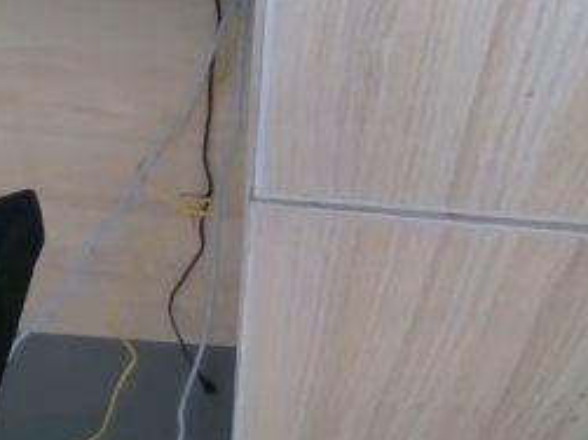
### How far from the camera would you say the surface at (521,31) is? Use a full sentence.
The estimated depth of the surface at (521,31) from the camera is 30.3 centimeters.

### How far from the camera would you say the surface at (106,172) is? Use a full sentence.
The estimated depth of the surface at (106,172) from the camera is 105.4 centimeters.

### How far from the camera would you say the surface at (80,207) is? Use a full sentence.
The estimated depth of the surface at (80,207) from the camera is 110.1 centimeters.

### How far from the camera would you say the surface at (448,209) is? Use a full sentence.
The estimated depth of the surface at (448,209) from the camera is 37.4 centimeters.

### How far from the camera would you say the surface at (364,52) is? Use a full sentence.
The estimated depth of the surface at (364,52) from the camera is 31.2 centimeters.

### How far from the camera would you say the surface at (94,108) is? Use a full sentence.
The estimated depth of the surface at (94,108) from the camera is 98.3 centimeters.

